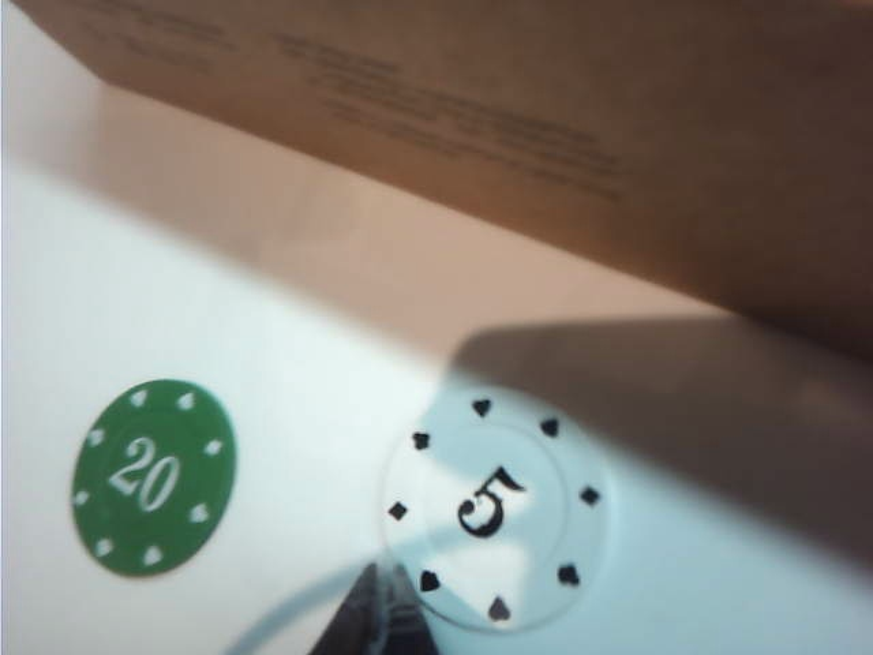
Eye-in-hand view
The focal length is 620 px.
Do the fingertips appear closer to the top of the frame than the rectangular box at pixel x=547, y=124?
no
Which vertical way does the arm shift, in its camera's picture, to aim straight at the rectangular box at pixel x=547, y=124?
up
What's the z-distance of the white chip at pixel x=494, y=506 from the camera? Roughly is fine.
4 inches
